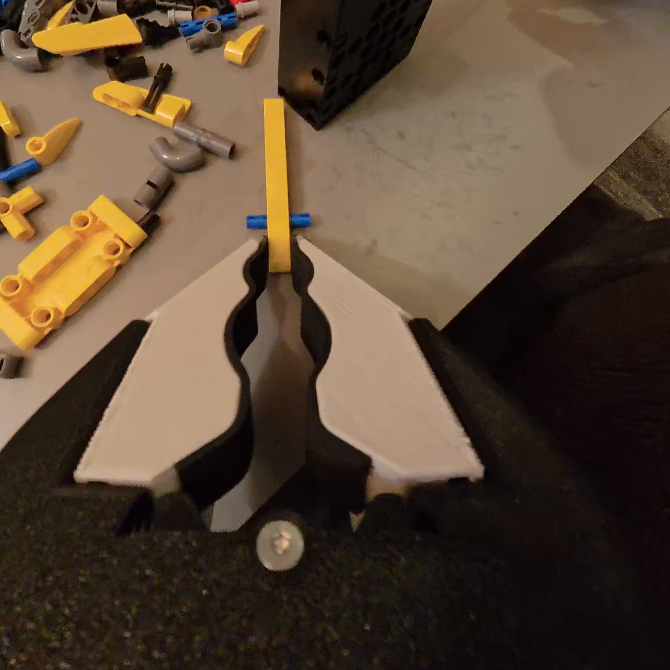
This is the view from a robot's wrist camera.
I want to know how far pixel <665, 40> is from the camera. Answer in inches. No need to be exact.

7 inches

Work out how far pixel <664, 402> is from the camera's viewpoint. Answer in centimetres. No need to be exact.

17 centimetres

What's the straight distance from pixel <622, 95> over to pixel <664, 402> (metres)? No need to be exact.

0.13 metres

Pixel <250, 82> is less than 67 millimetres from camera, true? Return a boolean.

false

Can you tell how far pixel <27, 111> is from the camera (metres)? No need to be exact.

0.14 metres

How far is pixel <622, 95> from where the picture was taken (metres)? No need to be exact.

0.18 metres

